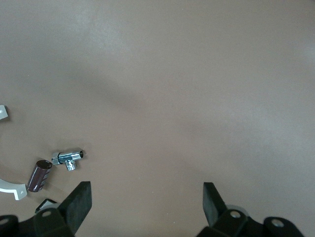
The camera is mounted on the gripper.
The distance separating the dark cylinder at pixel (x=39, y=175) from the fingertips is 32 cm.
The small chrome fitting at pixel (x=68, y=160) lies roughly 27 cm from the fingertips.
